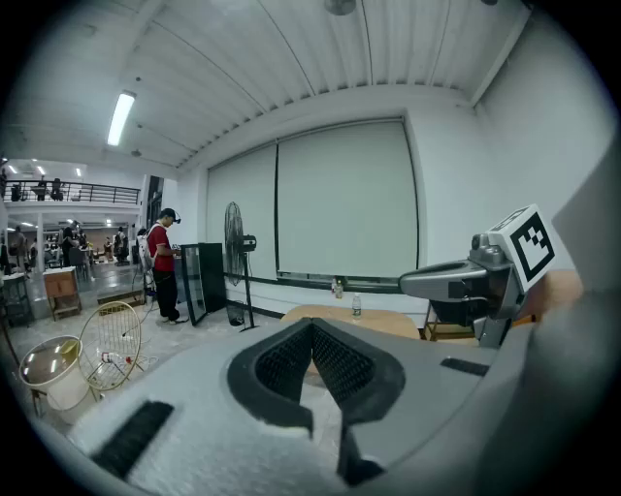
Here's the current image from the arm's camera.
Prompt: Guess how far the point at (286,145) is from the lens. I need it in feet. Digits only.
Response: 6.1

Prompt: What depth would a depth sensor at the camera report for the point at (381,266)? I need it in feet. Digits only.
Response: 5.2

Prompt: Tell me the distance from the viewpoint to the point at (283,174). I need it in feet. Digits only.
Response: 6.2

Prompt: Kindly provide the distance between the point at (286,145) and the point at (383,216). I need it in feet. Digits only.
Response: 5.4

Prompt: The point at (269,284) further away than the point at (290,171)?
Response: Yep

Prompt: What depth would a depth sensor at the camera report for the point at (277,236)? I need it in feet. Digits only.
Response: 6.5

